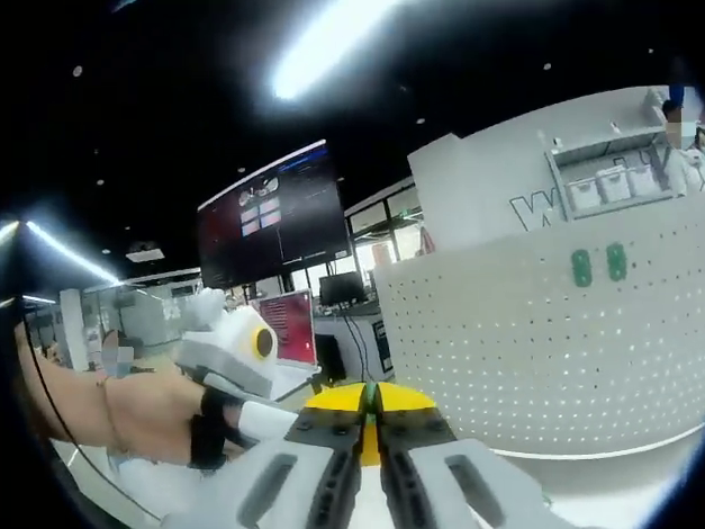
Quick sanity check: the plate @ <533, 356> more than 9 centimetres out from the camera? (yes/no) yes
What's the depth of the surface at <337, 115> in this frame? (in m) Roughly 2.143 metres.
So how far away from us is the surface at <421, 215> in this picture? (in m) That's 3.755 metres.
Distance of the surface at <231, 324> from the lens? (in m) I'd say 0.157 metres.
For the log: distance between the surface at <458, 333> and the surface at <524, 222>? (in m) The distance is about 2.522 metres.
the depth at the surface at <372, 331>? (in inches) That's 87.2 inches.
